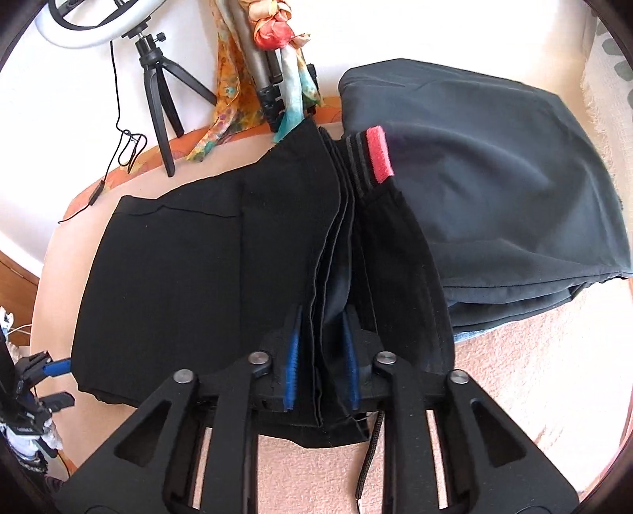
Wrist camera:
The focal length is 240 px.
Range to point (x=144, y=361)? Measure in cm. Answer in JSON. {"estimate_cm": 14.7}
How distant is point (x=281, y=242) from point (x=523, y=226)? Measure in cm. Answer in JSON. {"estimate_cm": 15.1}
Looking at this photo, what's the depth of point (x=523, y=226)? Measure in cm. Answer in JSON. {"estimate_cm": 10.5}
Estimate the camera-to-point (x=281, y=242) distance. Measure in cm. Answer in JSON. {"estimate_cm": 15.2}
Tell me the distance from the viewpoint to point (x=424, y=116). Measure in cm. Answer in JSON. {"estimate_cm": 15.0}
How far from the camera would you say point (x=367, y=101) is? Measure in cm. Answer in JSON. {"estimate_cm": 16.7}
